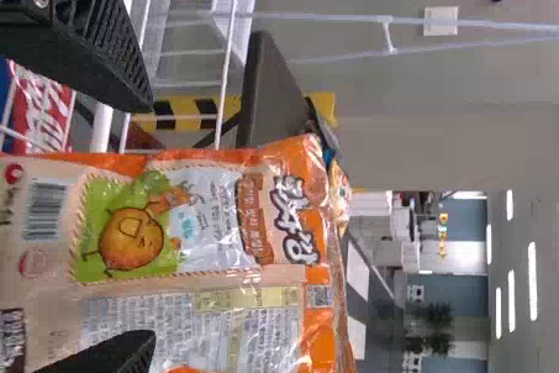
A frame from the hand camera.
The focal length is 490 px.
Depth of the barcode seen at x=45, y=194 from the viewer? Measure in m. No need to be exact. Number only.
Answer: 0.25
